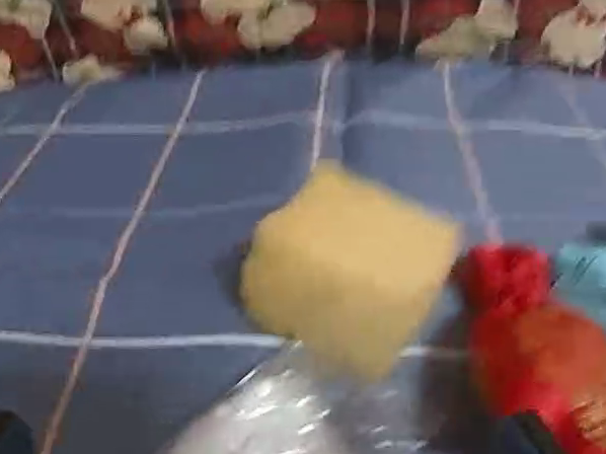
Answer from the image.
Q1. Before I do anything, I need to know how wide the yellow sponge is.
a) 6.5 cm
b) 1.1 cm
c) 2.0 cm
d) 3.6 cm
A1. a) 6.5 cm

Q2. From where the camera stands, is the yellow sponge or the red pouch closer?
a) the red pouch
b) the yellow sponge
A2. a) the red pouch

